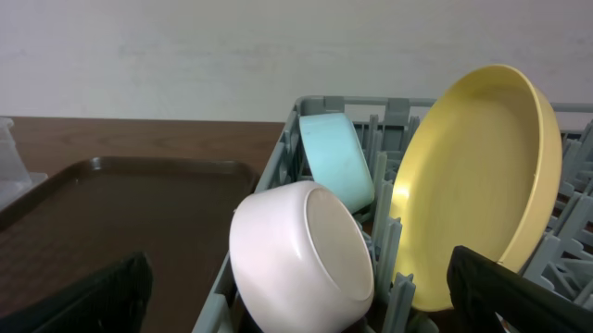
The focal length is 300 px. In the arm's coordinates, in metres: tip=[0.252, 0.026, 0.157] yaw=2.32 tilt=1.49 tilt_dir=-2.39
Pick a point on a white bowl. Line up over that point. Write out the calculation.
White bowl: at (301, 266)
Going straight down, the gripper lands: below the picture
Offset right in the picture ~ 0.002 m
Offset up in the picture ~ 0.053 m
Picture right, in the arm's axes = (cos(yaw), sin(yaw)) = (cos(2.32), sin(2.32)) = (-0.681, 0.732)
Picture up, in the arm's axes = (-sin(yaw), cos(yaw)) = (-0.732, -0.681)
Move = offset right * picture right + offset up * picture up = 0.002 * (-0.681, 0.732) + 0.053 * (-0.732, -0.681) = (-0.040, -0.035) m
New position = tip + move = (0.252, 0.026) + (-0.040, -0.035) = (0.212, -0.009) m
Length of the move = sqrt((-0.040)**2 + (-0.035)**2) = 0.053 m
Lined up before moving (within 0.02 m)? 0.053 >= 0.02, so no
